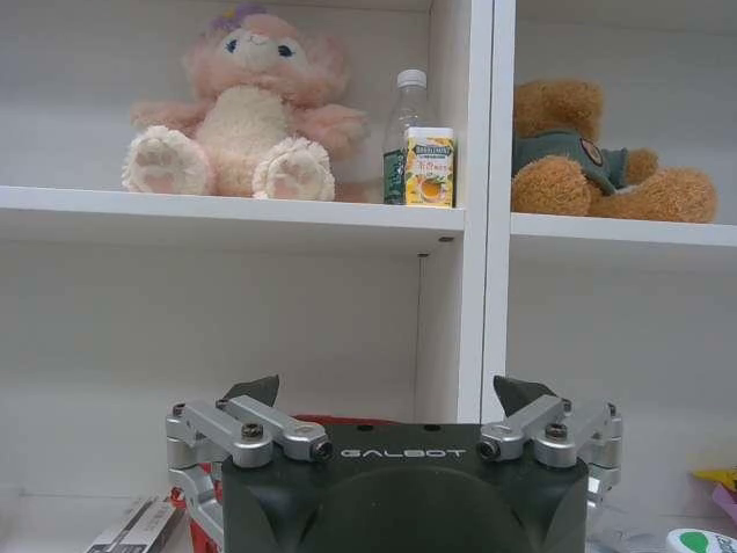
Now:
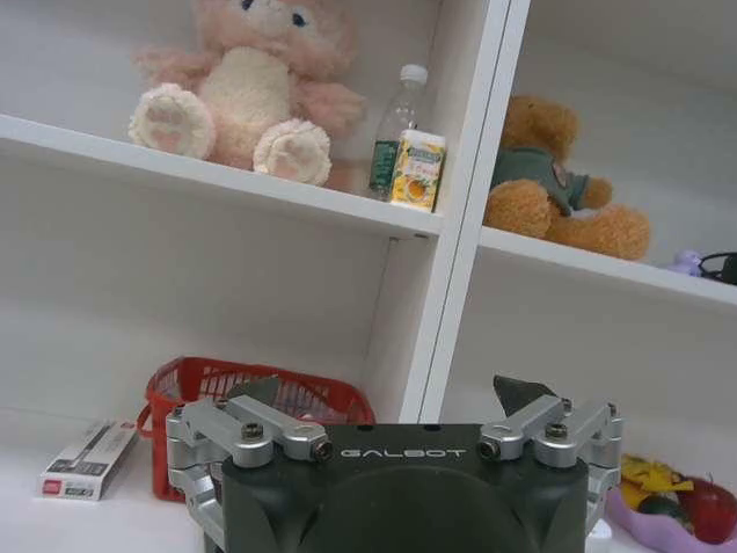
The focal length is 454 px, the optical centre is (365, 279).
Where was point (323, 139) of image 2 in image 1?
[321, 154]
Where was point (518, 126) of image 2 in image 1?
[534, 112]
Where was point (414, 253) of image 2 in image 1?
[444, 261]
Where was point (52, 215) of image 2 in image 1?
[78, 289]
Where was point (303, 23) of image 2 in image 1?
[290, 53]
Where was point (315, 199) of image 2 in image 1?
[321, 215]
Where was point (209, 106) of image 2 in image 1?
[204, 147]
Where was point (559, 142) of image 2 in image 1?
[583, 117]
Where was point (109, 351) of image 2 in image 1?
[146, 421]
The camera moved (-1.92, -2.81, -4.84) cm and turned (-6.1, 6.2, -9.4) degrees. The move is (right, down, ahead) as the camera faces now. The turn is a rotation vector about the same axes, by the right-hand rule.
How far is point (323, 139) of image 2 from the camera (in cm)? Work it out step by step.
Match in image 1: (321, 154)
Lens distortion: small
With the camera's turn undone = (321, 154) rotated by (6.1, -6.2, 9.4) degrees = (295, 88)
Parallax in y = 88 - 139 = -51 px
Pixels from centre = 88 - 279 = -191 px
Depth = (focal length * move down - pixels from centre * move ahead) / parallax = (454 * (-2.81) - (-191) * (-4.84)) / (-51) = (-1275.74 - 924.44) / (-51) = -2200.18 / (-51) = 43.1 cm
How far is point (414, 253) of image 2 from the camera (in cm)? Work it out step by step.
Match in image 1: (444, 261)
Lens distortion: small
With the camera's turn undone = (444, 261) rotated by (6.1, -6.2, 9.4) degrees = (401, 222)
Parallax in y = 222 - 253 = -31 px
Pixels from centre = 222 - 279 = -57 px
Depth = (focal length * move down - pixels from centre * move ahead) / parallax = (454 * (-2.81) - (-57) * (-4.84)) / (-31) = (-1275.74 - 275.88) / (-31) = -1551.62 / (-31) = 50.1 cm
